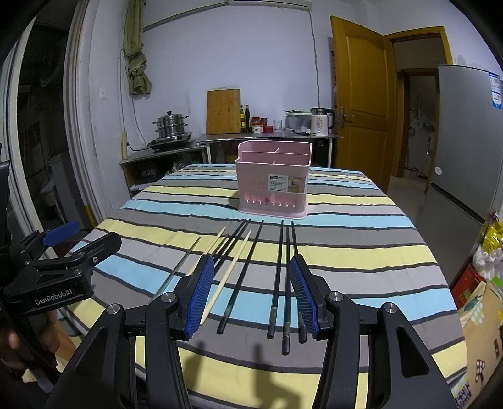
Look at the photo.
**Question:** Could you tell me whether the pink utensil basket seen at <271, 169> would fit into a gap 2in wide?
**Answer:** no

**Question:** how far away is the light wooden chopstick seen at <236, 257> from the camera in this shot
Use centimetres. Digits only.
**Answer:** 29.1

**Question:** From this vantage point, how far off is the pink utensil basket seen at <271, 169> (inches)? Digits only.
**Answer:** 13.8

